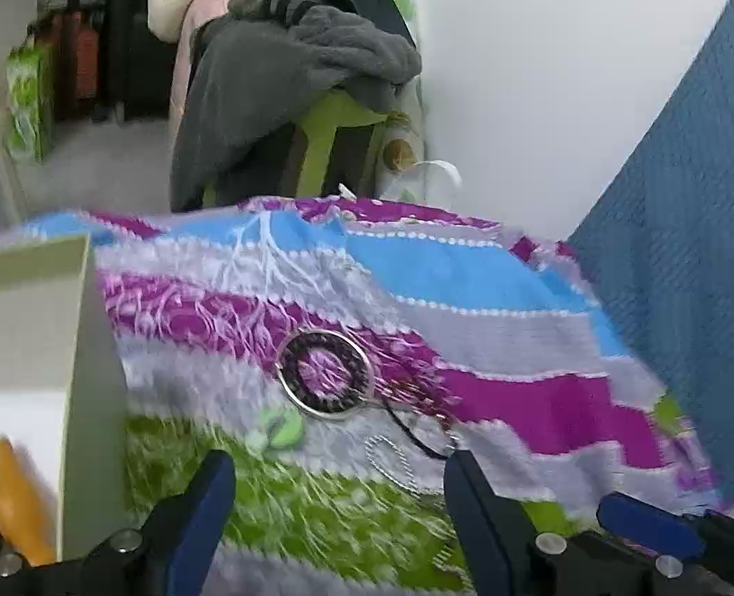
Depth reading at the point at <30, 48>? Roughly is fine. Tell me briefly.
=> The depth is 80 cm.
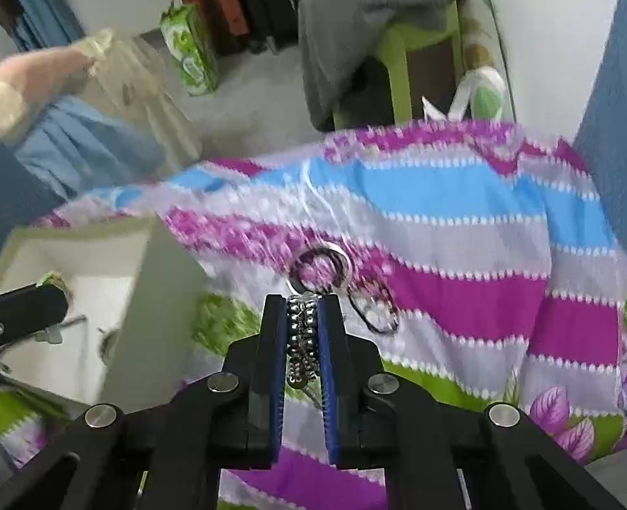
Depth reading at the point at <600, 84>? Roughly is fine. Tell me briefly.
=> The depth is 30 cm.
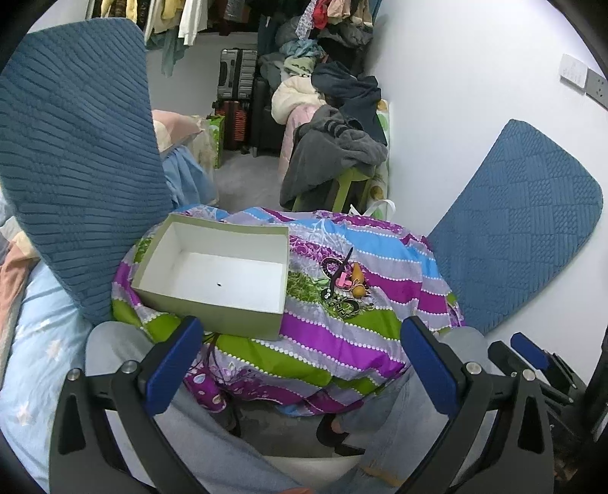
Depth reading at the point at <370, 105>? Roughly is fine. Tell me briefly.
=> The depth is 98 cm.
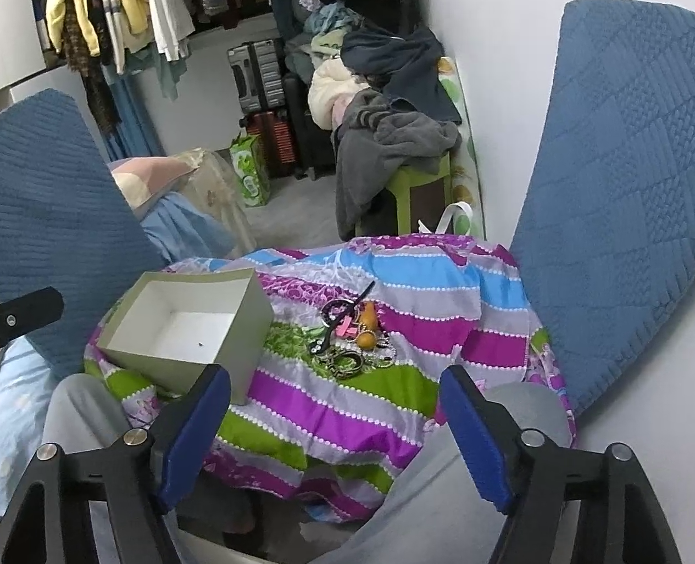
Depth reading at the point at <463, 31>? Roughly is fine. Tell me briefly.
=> The depth is 79 cm.
